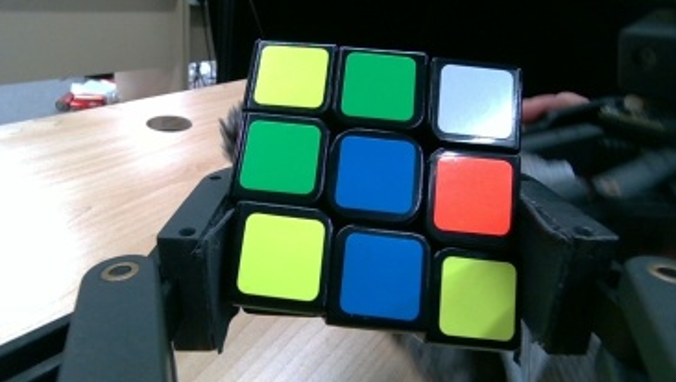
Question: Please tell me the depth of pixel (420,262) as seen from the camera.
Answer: 87mm

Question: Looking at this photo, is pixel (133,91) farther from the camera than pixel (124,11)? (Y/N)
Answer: Y

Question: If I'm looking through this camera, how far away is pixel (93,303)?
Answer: 61mm

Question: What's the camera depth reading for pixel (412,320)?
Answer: 85mm

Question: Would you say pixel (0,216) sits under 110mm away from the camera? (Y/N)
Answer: N

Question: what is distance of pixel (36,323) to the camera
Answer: 202mm

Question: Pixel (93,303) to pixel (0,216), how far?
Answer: 283mm

